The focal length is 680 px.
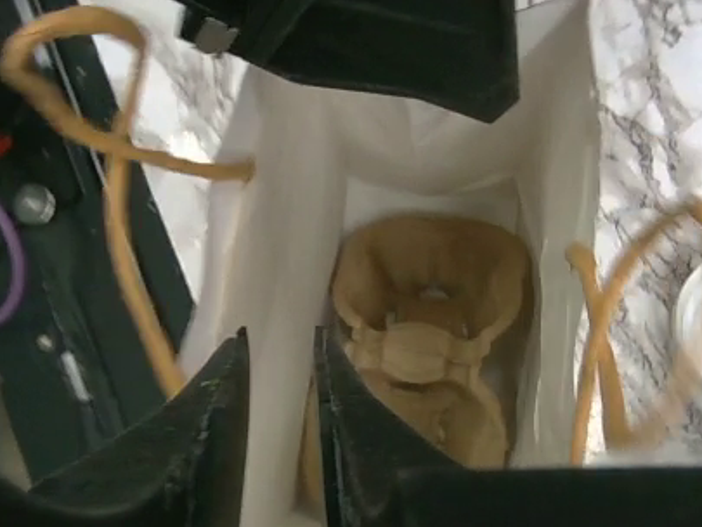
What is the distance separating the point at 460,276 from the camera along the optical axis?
42.3 centimetres

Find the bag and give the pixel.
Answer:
[427,318]

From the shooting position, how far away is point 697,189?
0.427m

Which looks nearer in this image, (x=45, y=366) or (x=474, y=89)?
(x=474, y=89)

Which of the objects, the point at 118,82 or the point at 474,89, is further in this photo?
the point at 118,82

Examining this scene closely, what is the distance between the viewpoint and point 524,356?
1.235 feet

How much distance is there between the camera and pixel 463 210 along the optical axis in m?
0.442

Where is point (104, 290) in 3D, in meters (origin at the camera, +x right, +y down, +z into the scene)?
(-0.176, 0.019, 0.476)

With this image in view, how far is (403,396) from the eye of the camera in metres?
0.368

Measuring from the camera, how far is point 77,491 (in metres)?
0.068

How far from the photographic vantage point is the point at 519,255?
40.1 cm

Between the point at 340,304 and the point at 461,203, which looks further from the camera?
the point at 461,203

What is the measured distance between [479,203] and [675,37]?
161 millimetres

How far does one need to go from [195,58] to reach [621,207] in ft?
1.003

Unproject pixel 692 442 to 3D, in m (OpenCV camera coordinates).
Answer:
(0.203, 0.107, 0.415)

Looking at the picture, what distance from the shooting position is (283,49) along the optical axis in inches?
6.10

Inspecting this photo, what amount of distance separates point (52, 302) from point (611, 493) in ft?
1.644

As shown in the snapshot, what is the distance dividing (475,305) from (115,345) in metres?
0.250
